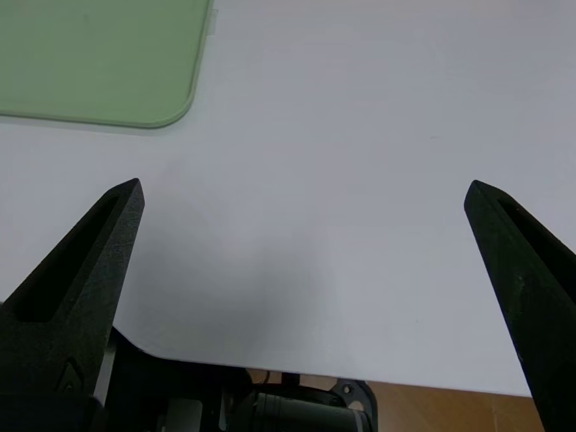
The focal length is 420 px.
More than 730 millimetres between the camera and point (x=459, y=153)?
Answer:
nope
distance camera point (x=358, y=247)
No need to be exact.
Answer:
approx. 31 centimetres
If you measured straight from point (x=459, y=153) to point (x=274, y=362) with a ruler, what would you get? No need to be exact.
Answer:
approx. 22 centimetres
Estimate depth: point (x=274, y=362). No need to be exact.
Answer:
approx. 28 centimetres
